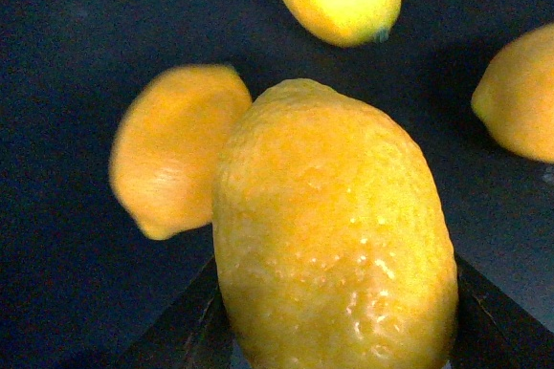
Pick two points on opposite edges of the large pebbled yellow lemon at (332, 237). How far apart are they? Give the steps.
Real span ~ 5.2 cm
Edges: (214, 242), (447, 234)
Span in the image = sqrt((447 - 214)**2 + (242 - 234)**2) = 233 px
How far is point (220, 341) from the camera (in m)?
0.076
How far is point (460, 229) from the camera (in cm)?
18.3
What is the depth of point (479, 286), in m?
0.079
